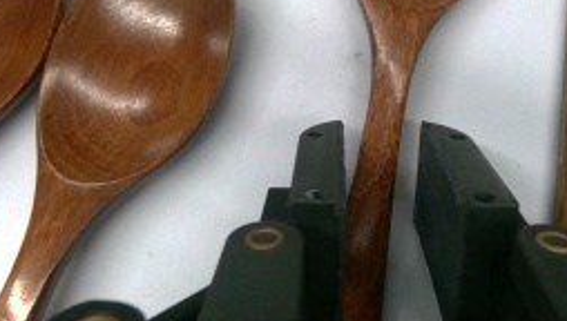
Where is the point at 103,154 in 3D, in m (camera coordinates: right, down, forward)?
(-0.039, -0.001, 0.112)

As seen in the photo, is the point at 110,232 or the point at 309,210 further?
the point at 110,232

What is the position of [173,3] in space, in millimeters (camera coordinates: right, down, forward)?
(-26, -37, 115)

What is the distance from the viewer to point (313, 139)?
0.09 metres

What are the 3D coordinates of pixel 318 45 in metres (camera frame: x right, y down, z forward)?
(0.009, -0.030, 0.123)

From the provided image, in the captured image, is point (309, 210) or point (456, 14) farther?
point (456, 14)

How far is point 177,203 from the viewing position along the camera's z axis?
11.7 cm

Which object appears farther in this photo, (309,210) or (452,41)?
(452,41)

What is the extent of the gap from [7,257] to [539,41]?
0.454 feet

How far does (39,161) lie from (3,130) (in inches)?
0.85

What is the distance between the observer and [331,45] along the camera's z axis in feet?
0.40

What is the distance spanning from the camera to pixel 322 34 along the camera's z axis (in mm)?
124

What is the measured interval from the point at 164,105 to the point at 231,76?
0.02m

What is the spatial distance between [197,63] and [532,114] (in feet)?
0.27

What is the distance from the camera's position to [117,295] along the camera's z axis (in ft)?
0.37

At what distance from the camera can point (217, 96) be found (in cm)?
11.1

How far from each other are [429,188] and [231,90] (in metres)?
0.06

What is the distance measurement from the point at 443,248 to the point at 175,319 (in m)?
0.04

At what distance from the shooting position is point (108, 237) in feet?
0.38

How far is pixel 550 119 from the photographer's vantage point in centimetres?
11.3

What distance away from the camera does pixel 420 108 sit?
0.383 ft
